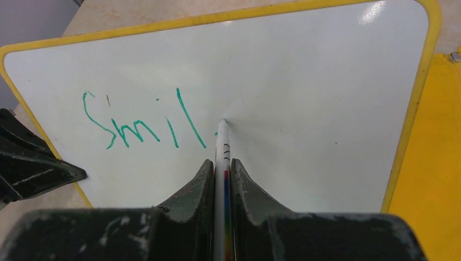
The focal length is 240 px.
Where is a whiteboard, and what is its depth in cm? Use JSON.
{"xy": [303, 73], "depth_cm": 16.9}
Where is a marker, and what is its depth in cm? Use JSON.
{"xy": [223, 236], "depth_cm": 9.9}
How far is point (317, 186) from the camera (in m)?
0.22
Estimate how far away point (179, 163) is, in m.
0.25
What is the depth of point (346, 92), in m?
0.17
